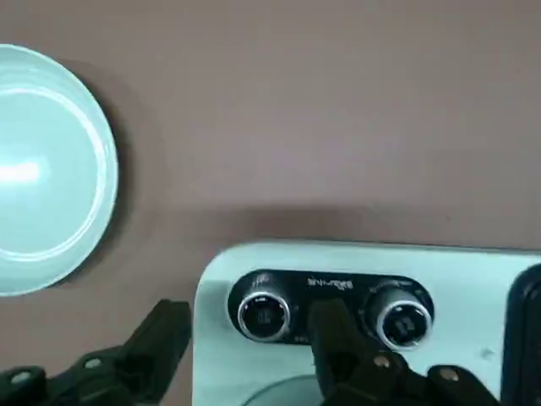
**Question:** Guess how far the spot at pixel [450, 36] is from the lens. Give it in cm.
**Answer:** 25.7 cm or so.

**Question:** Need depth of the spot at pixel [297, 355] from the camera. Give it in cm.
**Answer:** Close to 22.0 cm.

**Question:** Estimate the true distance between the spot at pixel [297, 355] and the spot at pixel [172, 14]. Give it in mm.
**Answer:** Estimated: 283 mm.

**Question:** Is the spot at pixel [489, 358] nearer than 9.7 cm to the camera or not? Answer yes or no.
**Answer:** no

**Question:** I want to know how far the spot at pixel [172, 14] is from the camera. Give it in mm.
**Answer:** Approximately 269 mm.

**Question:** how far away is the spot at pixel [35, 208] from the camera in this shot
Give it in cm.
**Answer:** That's 27.9 cm.

